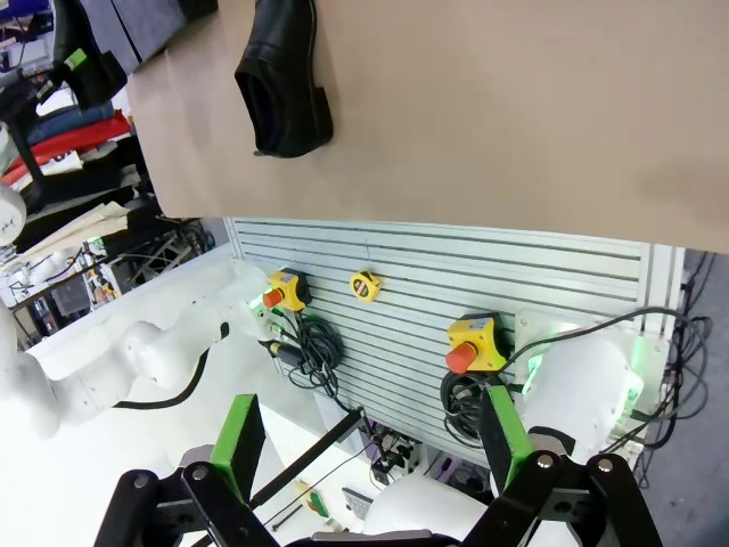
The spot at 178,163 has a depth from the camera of 84 cm.
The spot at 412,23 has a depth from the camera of 37 cm.
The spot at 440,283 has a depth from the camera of 69 cm.
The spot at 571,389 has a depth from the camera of 47 cm.
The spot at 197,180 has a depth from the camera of 81 cm.
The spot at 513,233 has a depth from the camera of 56 cm.
